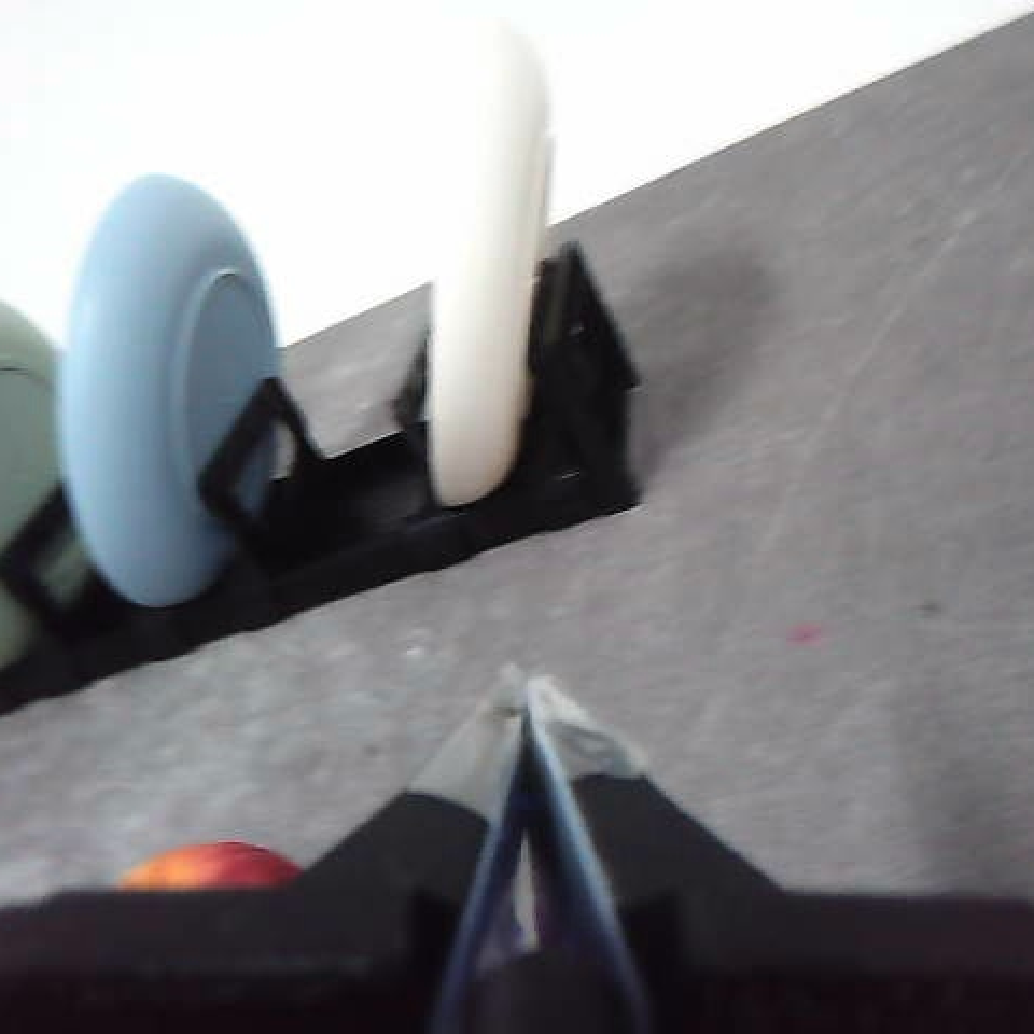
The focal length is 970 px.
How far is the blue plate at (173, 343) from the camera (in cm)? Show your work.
Real span ≈ 16.6 cm
Opposite edges: (113, 583), (209, 199)
Span in pixels = √((209 − 113)² + (583 − 199)²) = 396 px
Distance = focal length × real span ÷ span in pixels = 970 × 16.6 ÷ 396 = 40.7 cm
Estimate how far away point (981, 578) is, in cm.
29.0
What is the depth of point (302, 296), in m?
0.81
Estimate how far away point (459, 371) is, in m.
0.33
